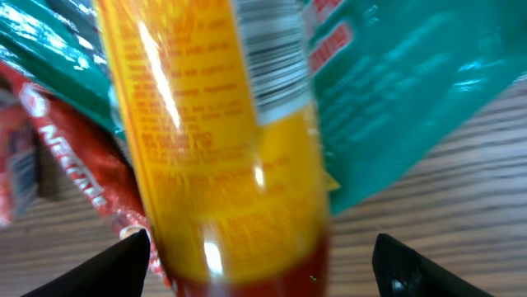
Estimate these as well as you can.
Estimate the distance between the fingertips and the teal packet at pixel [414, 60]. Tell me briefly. 81 mm, roughly.
